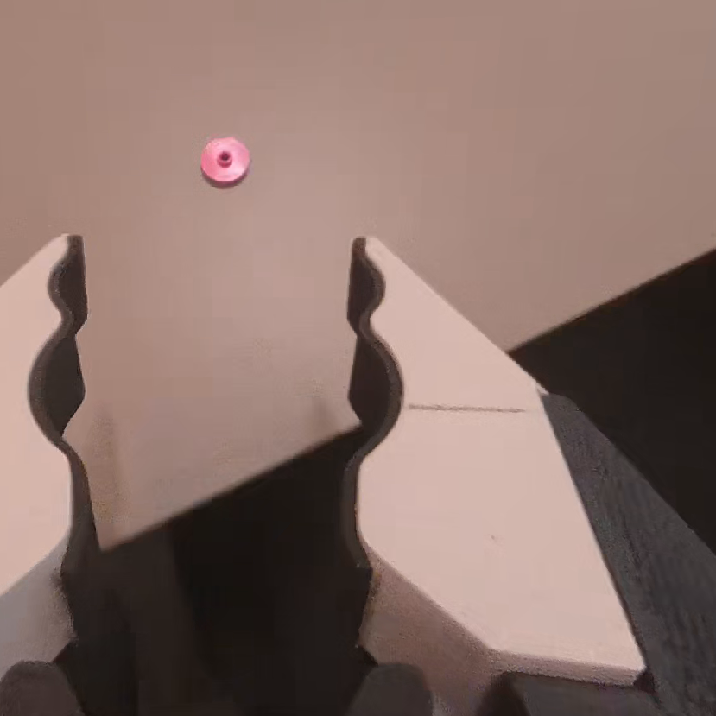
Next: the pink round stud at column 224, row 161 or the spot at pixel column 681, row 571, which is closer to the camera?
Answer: spot at pixel column 681, row 571
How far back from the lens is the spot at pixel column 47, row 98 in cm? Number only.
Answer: 21.3
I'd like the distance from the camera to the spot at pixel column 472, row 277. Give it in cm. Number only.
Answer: 22.5
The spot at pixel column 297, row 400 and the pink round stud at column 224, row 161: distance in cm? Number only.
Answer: 8.1
